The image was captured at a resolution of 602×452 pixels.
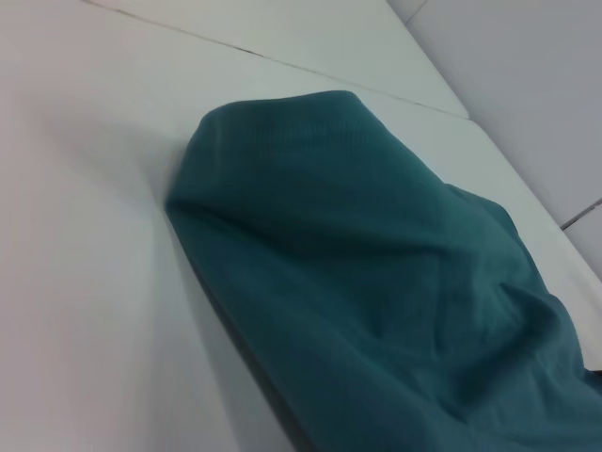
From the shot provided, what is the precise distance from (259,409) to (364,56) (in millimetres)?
497

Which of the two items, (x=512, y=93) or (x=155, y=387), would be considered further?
(x=512, y=93)

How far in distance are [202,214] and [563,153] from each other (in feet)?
2.080

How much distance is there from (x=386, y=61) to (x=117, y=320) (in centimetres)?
55.9

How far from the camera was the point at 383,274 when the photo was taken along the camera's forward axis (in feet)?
0.923

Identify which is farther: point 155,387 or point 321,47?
point 321,47

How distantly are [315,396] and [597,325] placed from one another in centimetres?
49.0

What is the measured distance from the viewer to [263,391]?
0.243 m

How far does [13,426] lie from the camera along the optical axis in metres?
0.170

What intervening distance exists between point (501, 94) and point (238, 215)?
25.48 inches

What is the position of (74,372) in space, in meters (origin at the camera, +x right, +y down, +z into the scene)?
(-0.073, 0.047, 0.193)

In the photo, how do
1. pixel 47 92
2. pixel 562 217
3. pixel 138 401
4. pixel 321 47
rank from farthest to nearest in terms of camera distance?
pixel 562 217 → pixel 321 47 → pixel 47 92 → pixel 138 401

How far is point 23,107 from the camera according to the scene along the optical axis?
251 mm

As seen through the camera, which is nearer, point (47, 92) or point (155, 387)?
point (155, 387)

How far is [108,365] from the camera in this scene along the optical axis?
20.2cm

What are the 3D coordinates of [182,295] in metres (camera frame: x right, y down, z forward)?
(-0.048, 0.028, 0.246)

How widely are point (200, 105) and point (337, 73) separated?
0.233 meters

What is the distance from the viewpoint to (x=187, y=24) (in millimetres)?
403

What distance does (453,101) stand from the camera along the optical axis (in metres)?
0.798

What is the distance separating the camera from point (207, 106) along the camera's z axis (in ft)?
1.161

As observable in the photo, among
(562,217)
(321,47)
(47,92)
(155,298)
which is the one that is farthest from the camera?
(562,217)

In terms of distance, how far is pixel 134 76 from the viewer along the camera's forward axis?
0.321 m

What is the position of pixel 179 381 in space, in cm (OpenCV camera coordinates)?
(-4.4, 5.7, 21.8)
